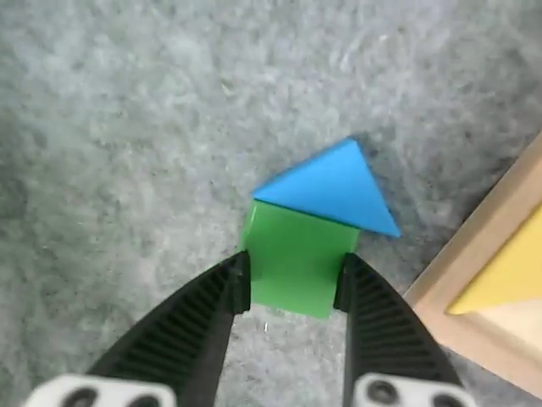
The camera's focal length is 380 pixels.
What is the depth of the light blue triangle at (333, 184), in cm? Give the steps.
Real span ≈ 2.5 cm
Opposite edges: (325, 217), (347, 138)
Apparent span = √((347 − 325)² + (217 − 138)²) = 82 px
Distance from the camera = focal length × real span / apparent span = 380 × 2.5 / 82 = 11.6 cm
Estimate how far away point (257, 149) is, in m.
0.121
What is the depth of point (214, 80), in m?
0.116
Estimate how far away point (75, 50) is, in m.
0.116
